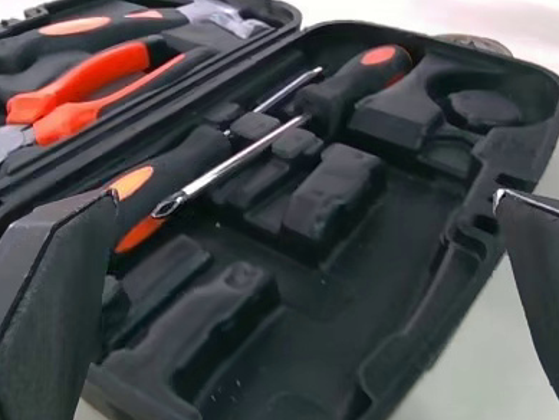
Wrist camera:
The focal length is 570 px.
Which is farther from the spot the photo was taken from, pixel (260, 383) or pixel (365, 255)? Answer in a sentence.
Given pixel (260, 383) and pixel (365, 255), the farther one from the lens is pixel (365, 255).
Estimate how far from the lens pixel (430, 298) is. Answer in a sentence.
In this image, the depth of pixel (430, 298) is roughly 161 mm.
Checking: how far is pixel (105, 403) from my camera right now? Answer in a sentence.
Judging by eye, pixel (105, 403) is 141 mm from the camera.
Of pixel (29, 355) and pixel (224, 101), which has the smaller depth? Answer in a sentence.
Between pixel (29, 355) and pixel (224, 101), the one closer to the camera is pixel (29, 355).
